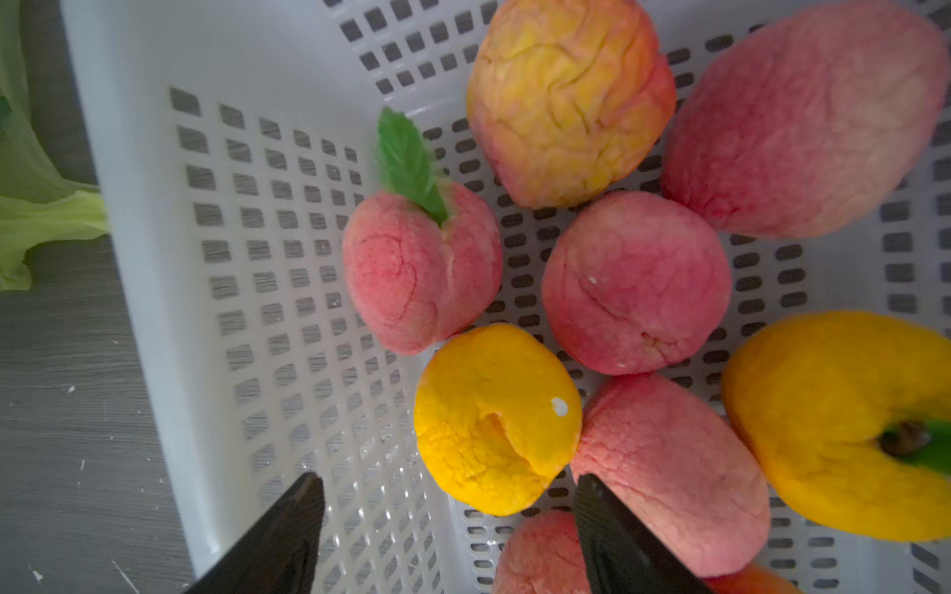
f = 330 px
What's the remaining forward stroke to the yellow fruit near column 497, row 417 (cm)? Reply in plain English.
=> The approach-axis offset between the TCP and the yellow fruit near column 497, row 417 is 2.7 centimetres.
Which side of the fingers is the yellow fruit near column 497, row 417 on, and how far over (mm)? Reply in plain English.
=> For the fingers to line up with the yellow fruit near column 497, row 417, the hand should shift 13 millimetres right.
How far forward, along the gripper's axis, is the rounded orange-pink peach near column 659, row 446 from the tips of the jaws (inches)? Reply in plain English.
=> The approach-axis offset between the TCP and the rounded orange-pink peach near column 659, row 446 is 0.8 inches.
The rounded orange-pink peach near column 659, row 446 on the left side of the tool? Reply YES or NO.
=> NO.
